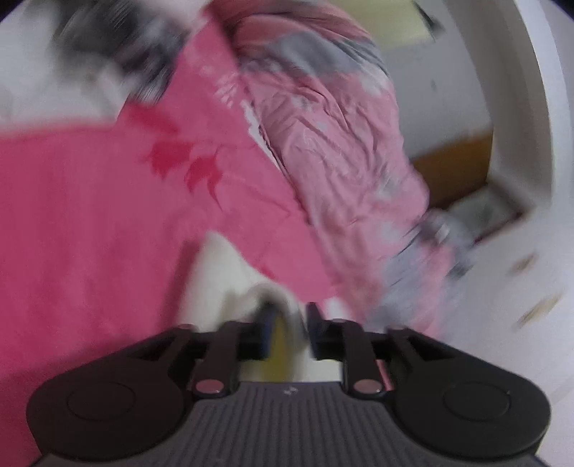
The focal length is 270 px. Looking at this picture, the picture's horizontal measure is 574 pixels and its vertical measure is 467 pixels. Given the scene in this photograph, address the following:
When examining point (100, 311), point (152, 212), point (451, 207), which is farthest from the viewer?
point (451, 207)

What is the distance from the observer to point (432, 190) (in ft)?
7.632

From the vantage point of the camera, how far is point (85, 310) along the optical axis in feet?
0.314

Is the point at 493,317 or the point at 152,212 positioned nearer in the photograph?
the point at 152,212

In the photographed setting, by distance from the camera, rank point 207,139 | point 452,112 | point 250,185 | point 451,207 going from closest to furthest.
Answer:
point 207,139
point 250,185
point 452,112
point 451,207

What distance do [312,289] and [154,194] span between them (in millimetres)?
267

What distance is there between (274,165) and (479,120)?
8.934 ft

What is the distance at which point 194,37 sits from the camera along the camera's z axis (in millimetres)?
354

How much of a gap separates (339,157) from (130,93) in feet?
1.532

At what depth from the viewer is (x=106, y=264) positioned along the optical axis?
11.8 cm

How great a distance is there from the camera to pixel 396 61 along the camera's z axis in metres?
1.775

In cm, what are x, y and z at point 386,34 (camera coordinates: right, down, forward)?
(70.2, -152.3, 138.2)

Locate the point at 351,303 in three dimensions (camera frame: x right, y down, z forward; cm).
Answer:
(12.6, 11.3, 51.6)

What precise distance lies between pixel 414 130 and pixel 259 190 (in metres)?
2.356

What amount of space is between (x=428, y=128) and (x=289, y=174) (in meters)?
2.284

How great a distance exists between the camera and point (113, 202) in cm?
13.7

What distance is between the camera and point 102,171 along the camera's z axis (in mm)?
136

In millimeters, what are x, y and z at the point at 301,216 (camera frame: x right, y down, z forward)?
(22, -54, 466)

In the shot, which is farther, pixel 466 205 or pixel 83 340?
pixel 466 205

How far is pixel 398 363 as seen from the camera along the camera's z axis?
0.245 feet

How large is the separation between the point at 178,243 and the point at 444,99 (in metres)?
2.703

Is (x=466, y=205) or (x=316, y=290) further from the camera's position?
(x=466, y=205)

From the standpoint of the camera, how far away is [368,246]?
1.691 ft
